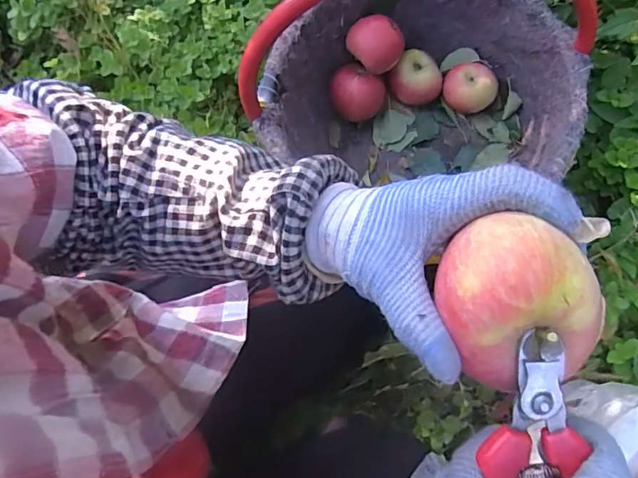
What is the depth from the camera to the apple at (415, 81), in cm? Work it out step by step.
Edges: (415, 48), (415, 106)
Actual size across the line of sight ≈ 8.7 cm
Size in pixels = 106 − 48 = 58 px
Focal length ≈ 480 px
Distance = focal length × actual size / size in pixels = 480 × 8.7 / 58 = 72.0 cm
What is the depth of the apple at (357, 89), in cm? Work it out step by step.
Edges: (355, 63), (355, 123)
Actual size across the line of sight ≈ 9.1 cm
Size in pixels = 123 − 63 = 60 px
Distance = focal length × actual size / size in pixels = 480 × 9.1 / 60 = 72.8 cm
